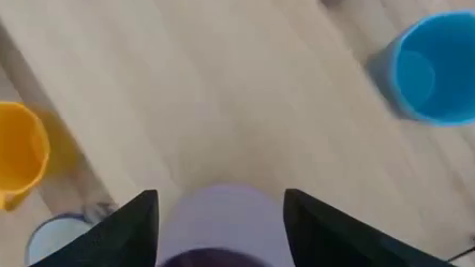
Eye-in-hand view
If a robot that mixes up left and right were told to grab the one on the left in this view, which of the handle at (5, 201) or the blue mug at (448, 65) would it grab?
the blue mug
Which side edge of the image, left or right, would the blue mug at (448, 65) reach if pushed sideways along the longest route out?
left
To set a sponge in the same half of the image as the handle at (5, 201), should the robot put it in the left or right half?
left
